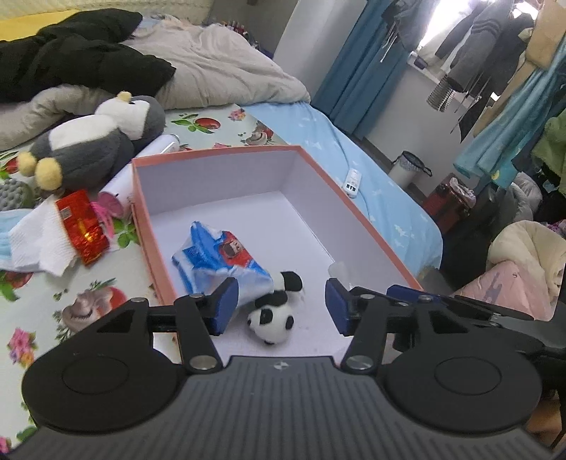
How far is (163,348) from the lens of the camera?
279mm

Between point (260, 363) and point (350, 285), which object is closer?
point (260, 363)

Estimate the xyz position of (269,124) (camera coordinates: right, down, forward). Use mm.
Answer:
(-39, -293, 754)

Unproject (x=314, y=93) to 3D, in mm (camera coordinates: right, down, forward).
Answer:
(308, -1256, 2361)

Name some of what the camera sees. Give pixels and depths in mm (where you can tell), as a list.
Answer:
- plush penguin (92, 141): 323 mm
- blue tissue pack (219, 252)
- small panda toy (272, 315): 307 mm
- red packet (83, 226): 296 mm
- orange-rimmed box (358, 211): 413 mm

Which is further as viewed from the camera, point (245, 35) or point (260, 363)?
point (245, 35)

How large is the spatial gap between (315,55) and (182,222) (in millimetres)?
2118

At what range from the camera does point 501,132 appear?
2.747 ft

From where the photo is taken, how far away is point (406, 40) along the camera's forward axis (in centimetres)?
106.0

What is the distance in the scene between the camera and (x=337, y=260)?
1.544ft

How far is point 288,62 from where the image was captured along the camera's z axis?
1833mm

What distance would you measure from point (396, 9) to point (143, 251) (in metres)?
1.64

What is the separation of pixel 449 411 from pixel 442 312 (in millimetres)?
51

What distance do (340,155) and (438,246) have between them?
1.456ft

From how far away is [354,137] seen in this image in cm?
236.1

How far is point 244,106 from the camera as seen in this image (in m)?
0.78

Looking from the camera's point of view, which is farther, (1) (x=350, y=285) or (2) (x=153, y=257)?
(1) (x=350, y=285)

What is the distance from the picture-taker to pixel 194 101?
2.108 feet
